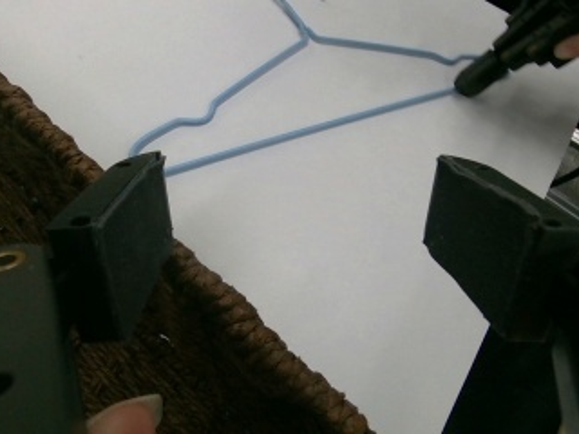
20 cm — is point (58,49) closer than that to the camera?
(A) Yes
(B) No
B
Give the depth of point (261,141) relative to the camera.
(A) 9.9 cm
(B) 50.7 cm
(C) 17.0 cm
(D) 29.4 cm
D
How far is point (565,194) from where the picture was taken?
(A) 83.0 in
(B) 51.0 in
B
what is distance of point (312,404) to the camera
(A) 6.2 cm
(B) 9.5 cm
B
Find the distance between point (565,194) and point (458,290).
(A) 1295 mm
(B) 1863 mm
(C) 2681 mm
A
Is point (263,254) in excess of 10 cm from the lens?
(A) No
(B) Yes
B
